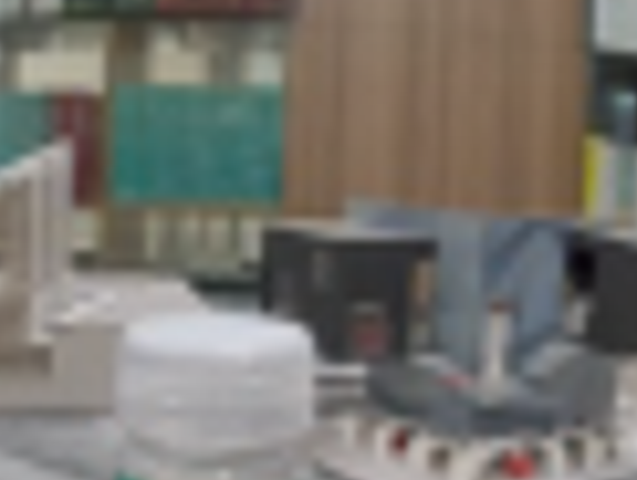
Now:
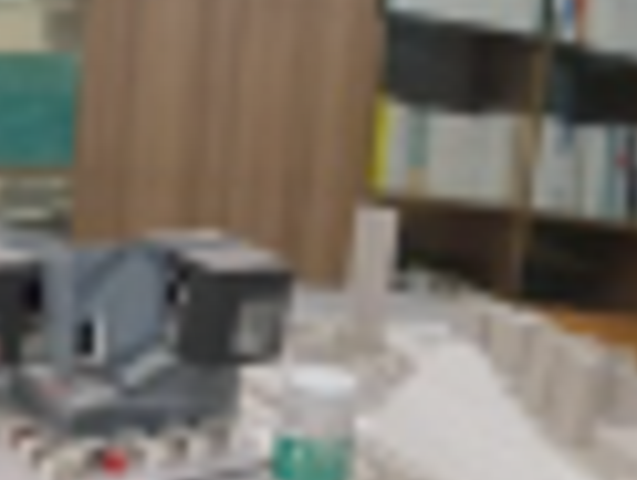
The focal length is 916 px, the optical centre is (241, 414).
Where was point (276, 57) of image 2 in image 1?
[485, 93]
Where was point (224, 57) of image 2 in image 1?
[433, 93]
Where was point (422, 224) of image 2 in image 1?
hidden
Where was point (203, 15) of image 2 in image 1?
[410, 50]
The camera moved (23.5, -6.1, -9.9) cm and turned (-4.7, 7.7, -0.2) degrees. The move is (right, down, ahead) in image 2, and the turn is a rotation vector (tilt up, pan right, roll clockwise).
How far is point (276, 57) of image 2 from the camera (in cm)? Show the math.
Match in image 1: (485, 93)
Lens distortion: too large to triangulate
Depth by eye ≈ 222.4 cm
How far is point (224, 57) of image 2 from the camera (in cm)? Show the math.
Match in image 1: (433, 93)
Lens distortion: too large to triangulate
Depth by eye ≈ 221.1 cm
